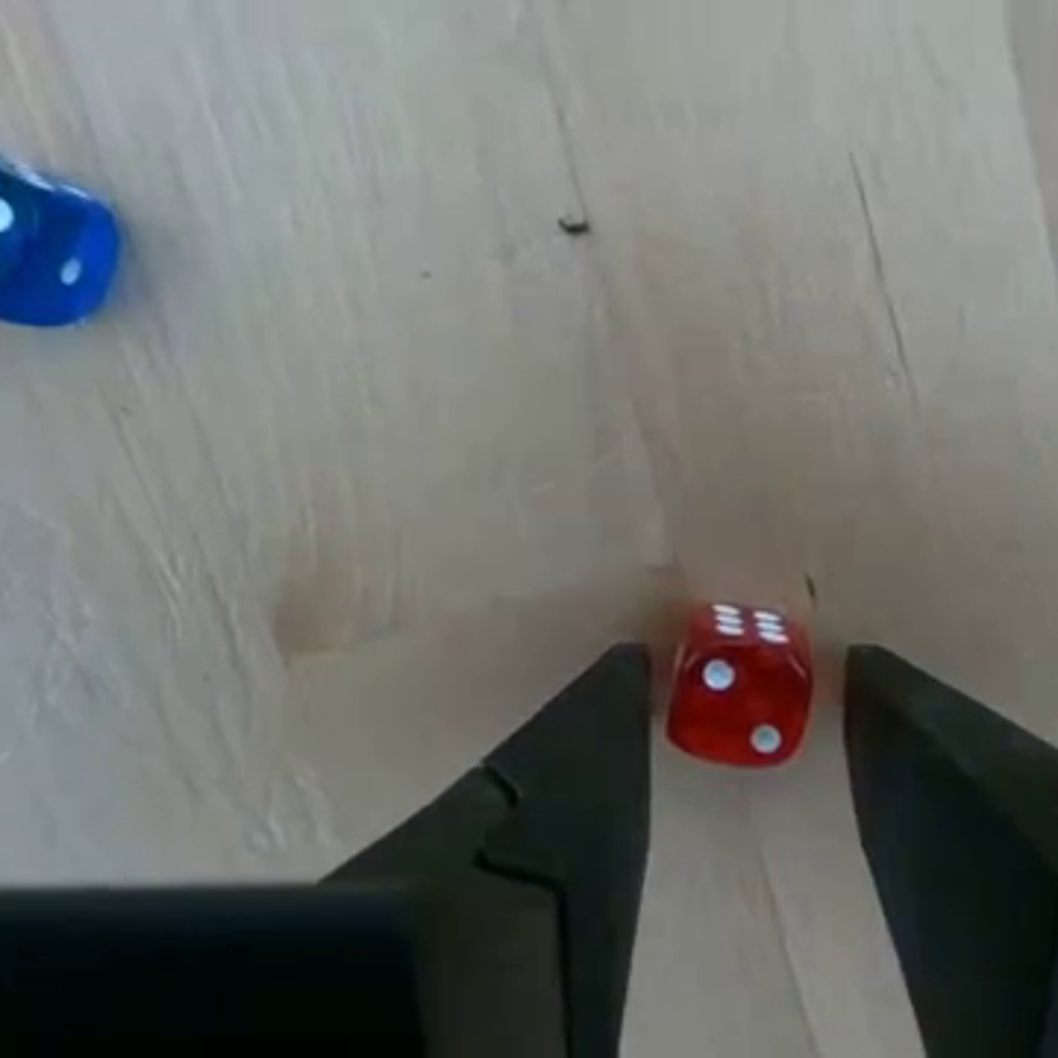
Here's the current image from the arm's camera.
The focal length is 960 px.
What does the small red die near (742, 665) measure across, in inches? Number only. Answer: 0.5
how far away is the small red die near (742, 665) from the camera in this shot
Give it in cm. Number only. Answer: 9.3
